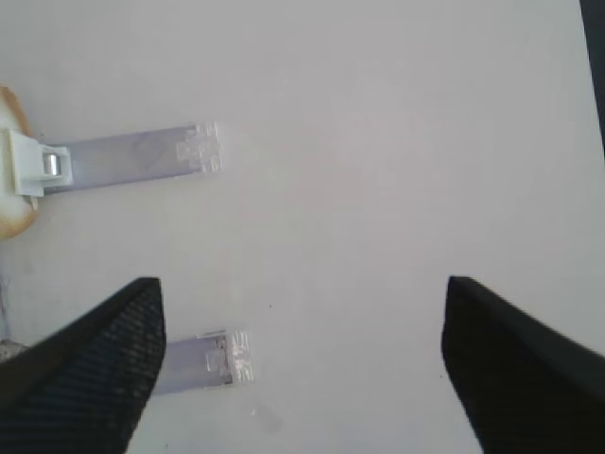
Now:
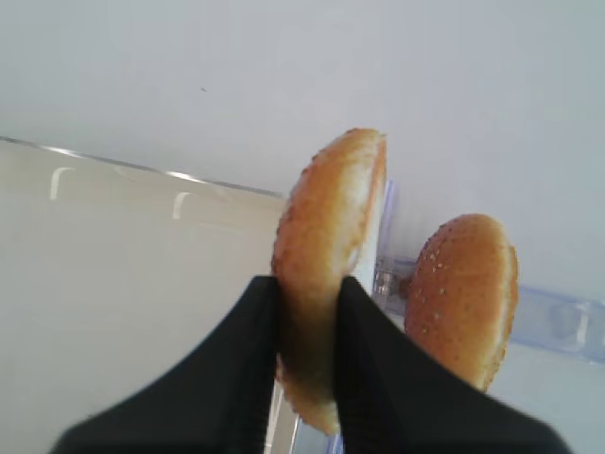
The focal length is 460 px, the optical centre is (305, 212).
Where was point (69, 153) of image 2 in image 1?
out of view
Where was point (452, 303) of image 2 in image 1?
out of view
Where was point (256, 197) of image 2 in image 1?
out of view
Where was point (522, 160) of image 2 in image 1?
[74, 33]
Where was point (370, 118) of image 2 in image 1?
out of view
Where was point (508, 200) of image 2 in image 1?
[75, 70]
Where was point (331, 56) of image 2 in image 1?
out of view
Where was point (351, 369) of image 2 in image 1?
on the gripper
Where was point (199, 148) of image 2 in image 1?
out of view
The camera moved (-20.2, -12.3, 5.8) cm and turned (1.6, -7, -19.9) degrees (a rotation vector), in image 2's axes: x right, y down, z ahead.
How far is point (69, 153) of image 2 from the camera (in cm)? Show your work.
Match in image 1: out of view, so can't triangulate
Depth by eye: about 30.5 cm
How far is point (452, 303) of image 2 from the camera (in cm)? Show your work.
Match in image 1: out of view, so can't triangulate
Depth by eye: about 20.0 cm
